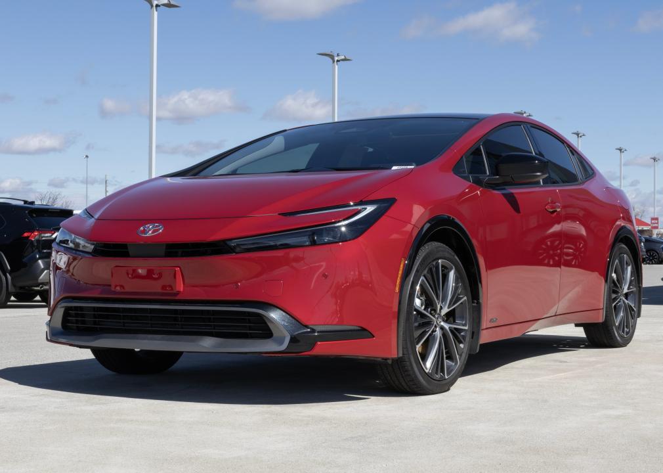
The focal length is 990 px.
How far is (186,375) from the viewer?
609 centimetres

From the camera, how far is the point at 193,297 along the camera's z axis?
4711mm

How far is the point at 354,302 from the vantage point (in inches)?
185

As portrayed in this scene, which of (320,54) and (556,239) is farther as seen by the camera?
(320,54)

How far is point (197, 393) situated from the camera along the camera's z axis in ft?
17.4

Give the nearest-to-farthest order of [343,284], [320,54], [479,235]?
[343,284], [479,235], [320,54]

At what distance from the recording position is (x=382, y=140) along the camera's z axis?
19.5ft

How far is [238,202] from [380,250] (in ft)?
2.47

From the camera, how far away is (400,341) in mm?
4887

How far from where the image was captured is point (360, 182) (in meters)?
4.95

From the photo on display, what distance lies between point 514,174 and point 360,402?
5.59 feet

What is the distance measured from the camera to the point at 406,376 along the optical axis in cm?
505

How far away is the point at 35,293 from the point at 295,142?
8944 millimetres

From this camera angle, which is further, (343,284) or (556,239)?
(556,239)

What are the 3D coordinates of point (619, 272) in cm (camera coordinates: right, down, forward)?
(221, 28, 761)

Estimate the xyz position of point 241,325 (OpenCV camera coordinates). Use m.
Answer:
(-0.43, 0.43, 4.73)

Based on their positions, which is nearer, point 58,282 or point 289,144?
point 58,282

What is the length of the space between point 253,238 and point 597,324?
3.73 meters

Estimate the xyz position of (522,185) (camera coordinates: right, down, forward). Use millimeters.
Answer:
(1185, -316, 6141)

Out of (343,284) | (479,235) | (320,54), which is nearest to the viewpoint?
(343,284)

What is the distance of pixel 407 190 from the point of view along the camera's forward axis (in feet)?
16.4

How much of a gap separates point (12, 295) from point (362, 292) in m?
10.2

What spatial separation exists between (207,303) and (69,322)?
0.94 metres
